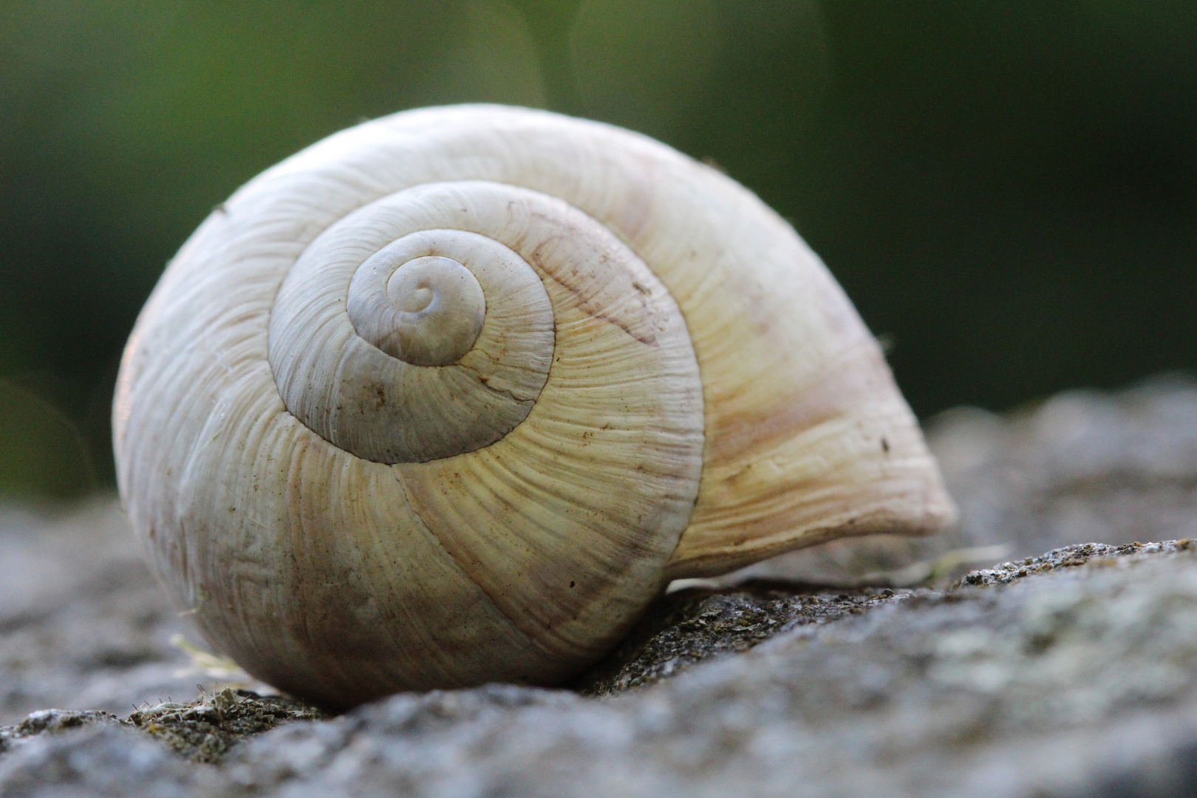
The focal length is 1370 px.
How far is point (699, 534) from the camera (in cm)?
6.7
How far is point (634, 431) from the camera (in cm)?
6.5
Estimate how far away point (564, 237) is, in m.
0.067
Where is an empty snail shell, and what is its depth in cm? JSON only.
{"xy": [491, 405], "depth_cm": 6.4}
